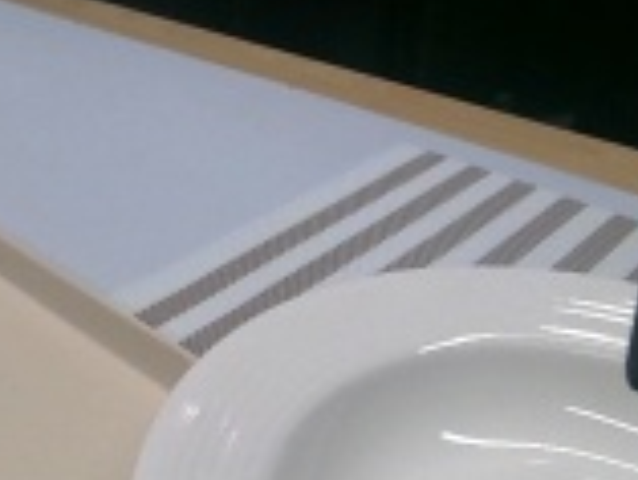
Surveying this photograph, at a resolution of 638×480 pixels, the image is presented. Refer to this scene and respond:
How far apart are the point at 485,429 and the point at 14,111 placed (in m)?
0.324

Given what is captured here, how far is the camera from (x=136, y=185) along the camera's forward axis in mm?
405

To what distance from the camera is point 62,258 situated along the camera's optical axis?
1.127 ft

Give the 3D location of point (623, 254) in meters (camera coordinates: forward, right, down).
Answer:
(0.381, 0.116, 0.004)

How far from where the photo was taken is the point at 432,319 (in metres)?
0.275

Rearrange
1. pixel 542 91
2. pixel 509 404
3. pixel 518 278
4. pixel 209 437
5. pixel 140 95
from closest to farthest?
pixel 209 437 → pixel 509 404 → pixel 518 278 → pixel 140 95 → pixel 542 91

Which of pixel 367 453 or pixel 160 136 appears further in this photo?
pixel 160 136

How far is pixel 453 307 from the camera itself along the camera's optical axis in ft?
0.915

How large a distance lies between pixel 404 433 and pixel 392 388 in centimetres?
1.2

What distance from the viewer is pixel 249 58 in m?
0.620

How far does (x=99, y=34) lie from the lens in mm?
603

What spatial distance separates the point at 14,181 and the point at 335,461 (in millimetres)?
233

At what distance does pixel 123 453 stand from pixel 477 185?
234 millimetres

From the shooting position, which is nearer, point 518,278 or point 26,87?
point 518,278

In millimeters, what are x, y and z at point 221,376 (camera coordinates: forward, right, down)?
(237, -26, 36)

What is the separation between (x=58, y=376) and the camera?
0.913 ft

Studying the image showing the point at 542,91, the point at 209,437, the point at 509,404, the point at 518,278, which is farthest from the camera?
the point at 542,91

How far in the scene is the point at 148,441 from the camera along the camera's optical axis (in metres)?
0.211

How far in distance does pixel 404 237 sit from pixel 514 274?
92 mm

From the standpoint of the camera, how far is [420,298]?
279mm

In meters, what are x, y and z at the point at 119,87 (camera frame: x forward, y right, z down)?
(0.511, -0.118, -0.091)

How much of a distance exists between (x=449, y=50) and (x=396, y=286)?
5.838 feet

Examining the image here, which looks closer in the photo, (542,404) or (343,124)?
(542,404)
